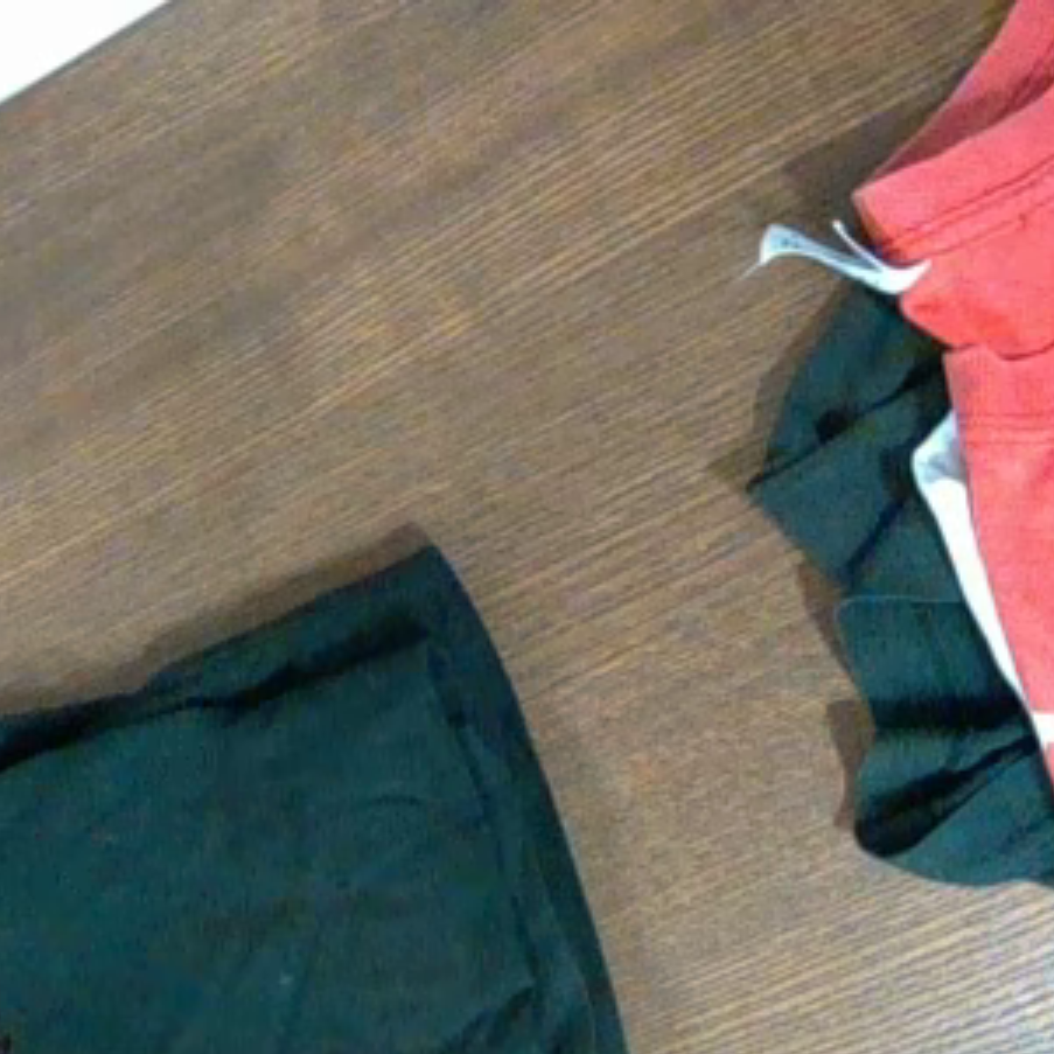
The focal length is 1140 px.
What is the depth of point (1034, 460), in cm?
27.9
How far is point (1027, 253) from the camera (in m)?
0.282
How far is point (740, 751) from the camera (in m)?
0.310
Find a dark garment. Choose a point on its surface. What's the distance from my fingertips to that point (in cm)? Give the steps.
Where the fingertips would meet: at (527, 1045), depth ≈ 9.5 cm
Dark garment: at (954, 810), depth ≈ 28.7 cm
Ahead = object depth - fingertip depth = 28.7 - 9.5 = 19.2 cm
Right of the fingertips ≈ 10.8 cm
Down from the fingertips ≈ 1.1 cm
Distance = √(ahead² + right² + down²) = √(19.2² + 10.8² + 1.1²) = 22.1 cm
